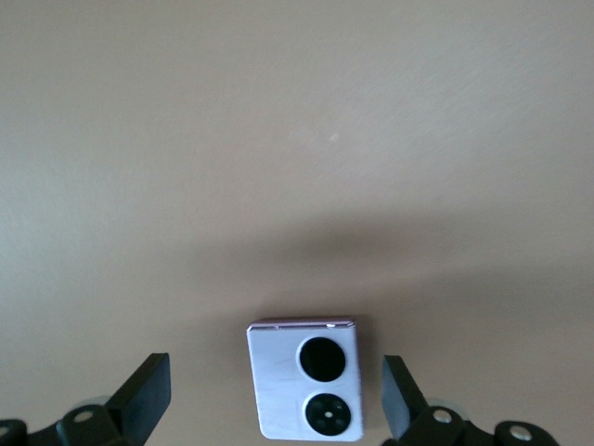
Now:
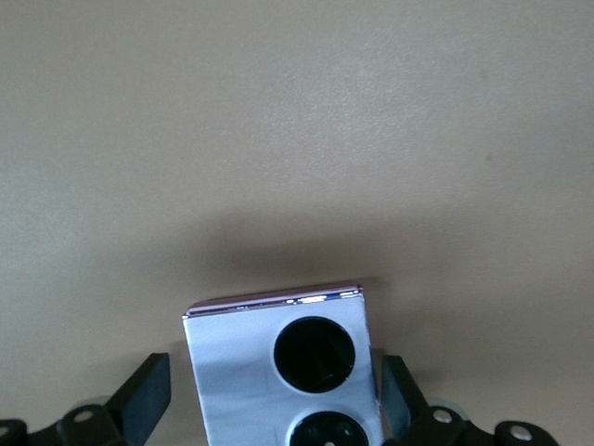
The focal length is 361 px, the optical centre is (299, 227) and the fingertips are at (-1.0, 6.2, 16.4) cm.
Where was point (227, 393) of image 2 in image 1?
[270, 376]
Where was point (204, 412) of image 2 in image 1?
[255, 385]
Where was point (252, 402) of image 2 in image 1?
[284, 384]
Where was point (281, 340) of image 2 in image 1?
[303, 349]
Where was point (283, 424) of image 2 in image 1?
[301, 398]
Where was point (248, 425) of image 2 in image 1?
[280, 396]
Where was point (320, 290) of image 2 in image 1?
[328, 321]
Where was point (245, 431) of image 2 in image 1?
[279, 400]
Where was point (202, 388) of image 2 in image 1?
[255, 372]
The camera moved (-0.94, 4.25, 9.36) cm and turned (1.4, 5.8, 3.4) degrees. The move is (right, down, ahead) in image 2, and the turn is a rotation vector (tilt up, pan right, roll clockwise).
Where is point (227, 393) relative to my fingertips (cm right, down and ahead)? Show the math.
Match in image 1: (270, 376)
Lens distortion: small, but there's too little parallax to triangulate reliably
Estimated depth ≈ 14.5 cm
Right of the camera = (x − centre x) × depth ÷ focal length = (227 − 299) × 14.5 ÷ 361 = -2.9 cm
Down from the camera = (y − centre y) × depth ÷ focal length = (393 − 227) × 14.5 ÷ 361 = 6.7 cm
From the fingertips = (right, down, depth) − fingertips = (-2.9, 6.7, 14.5) − (-1.0, 6.2, 16.4) = (-1.9, 0.5, -1.9) cm
Between the fingers? yes
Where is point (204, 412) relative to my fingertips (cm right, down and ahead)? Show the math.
Match in image 1: (255, 385)
Lens distortion: small
Corrected for the turn = (255, 385) rotated by (-1.4, -5.8, -3.4) degrees = (227, 402)
Disparity in x = 227 − 204 = 23 px
Pixels from centre = 227 − 299 = -72 px
Depth = (focal length × move right − pixels from centre × move ahead) ÷ disparity = (361 × (-0.94) − (-72) × 9.36) ÷ 23 = (-339.34 − (-673.92)) ÷ 23 = 334.58 ÷ 23 = 14.5 cm
Right of the camera = (x − centre x) × depth ÷ focal length = (204 − 299) × 14.5 ÷ 361 = -3.8 cm
Down from the camera = (y − centre y) × depth ÷ focal length = (412 − 227) × 14.5 ÷ 361 = 7.4 cm
From the fingertips = (right, down, depth) − fingertips = (-3.8, 7.4, 14.5) − (-1.0, 6.2, 16.4) = (-2.8, 1.2, -1.9) cm
Between the fingers? maybe
